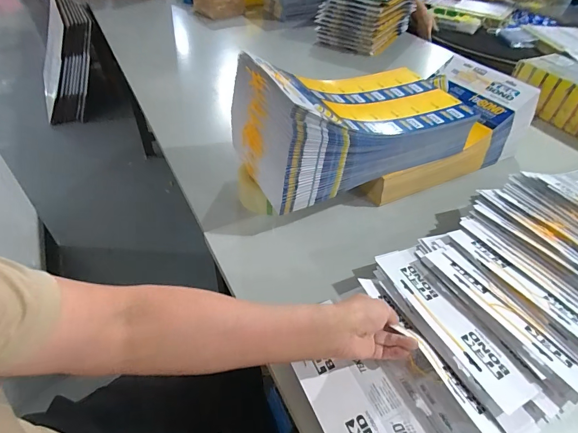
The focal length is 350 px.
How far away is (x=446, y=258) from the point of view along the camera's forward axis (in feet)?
1.698

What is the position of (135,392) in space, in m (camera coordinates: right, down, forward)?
(-0.232, 0.266, 0.525)

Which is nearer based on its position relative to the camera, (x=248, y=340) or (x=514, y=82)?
(x=248, y=340)

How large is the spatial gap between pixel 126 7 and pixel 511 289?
1909 millimetres

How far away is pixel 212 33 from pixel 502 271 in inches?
55.81

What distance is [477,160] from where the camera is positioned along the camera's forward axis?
2.477 ft

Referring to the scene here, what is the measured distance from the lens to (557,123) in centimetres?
92.6

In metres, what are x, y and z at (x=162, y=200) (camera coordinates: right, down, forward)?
(-0.673, -0.085, 1.845)

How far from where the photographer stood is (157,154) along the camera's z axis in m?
1.989

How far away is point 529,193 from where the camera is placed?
2.094 feet

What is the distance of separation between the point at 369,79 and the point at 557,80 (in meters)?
0.540

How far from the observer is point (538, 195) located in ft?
2.064

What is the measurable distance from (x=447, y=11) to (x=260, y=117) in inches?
57.10

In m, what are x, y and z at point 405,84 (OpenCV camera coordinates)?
(0.246, -0.280, 0.737)

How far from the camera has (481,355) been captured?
426 mm

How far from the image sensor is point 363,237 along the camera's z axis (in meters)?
0.625

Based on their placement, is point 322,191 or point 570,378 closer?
point 570,378

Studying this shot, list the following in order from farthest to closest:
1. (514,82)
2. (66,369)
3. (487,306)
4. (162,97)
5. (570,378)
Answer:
(162,97), (514,82), (487,306), (570,378), (66,369)

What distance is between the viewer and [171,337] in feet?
1.109

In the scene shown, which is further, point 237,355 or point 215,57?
point 215,57

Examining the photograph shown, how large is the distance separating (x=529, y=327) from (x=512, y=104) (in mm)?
498

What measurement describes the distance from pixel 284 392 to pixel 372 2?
3.854ft

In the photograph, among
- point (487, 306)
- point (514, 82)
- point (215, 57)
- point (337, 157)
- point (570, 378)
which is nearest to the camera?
point (570, 378)
